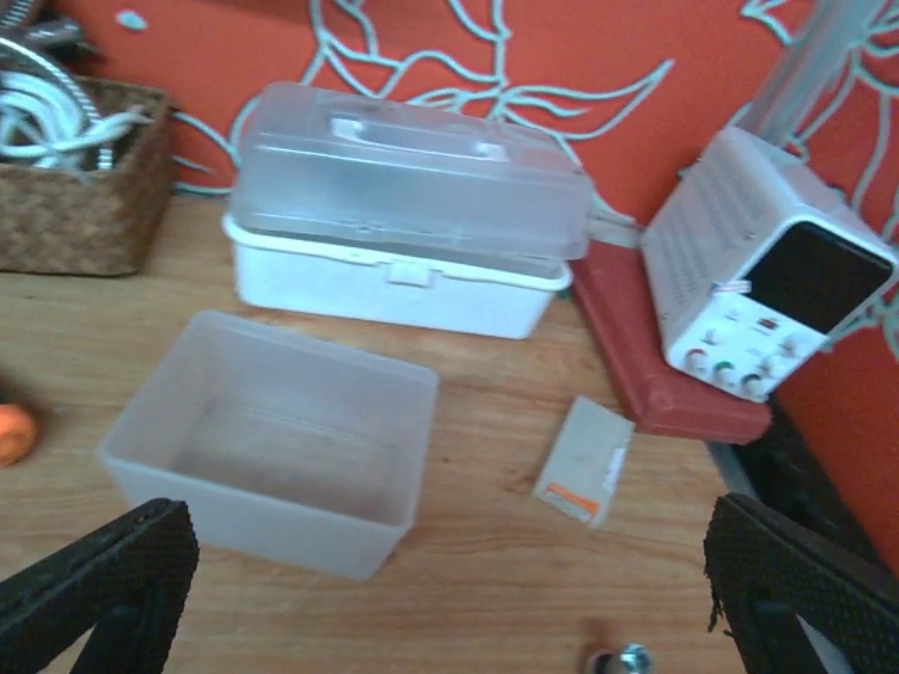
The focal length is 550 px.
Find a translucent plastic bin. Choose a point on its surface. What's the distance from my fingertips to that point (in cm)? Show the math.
Where the fingertips would meet: at (450, 522), depth ≈ 9.6 cm
Translucent plastic bin: at (288, 435), depth ≈ 35.1 cm
Forward = object depth - fingertip depth = 35.1 - 9.6 = 25.5 cm
Right of the fingertips ≈ -10.1 cm
Down from the fingertips ≈ 3.3 cm
Total distance = sqrt(forward^2 + right^2 + down^2) = sqrt(25.5^2 + (-10.1)^2 + 3.3^2) = 27.6 cm
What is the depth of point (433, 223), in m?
0.394
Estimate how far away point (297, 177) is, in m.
0.363
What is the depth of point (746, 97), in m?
0.529
